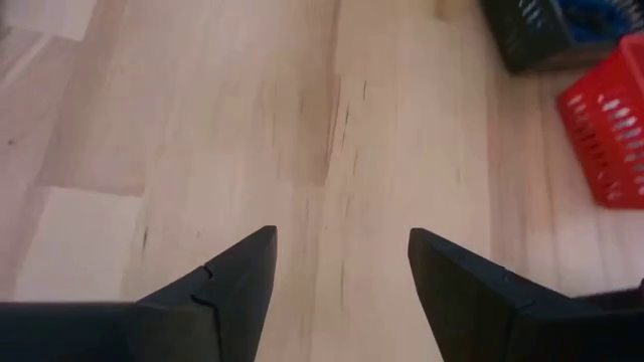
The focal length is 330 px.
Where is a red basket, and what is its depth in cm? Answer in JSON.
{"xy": [600, 105], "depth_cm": 21.3}
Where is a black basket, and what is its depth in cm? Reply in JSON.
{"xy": [539, 46], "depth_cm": 21.0}
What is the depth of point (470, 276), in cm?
7.1
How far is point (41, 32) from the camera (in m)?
0.164
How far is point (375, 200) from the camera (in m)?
0.188
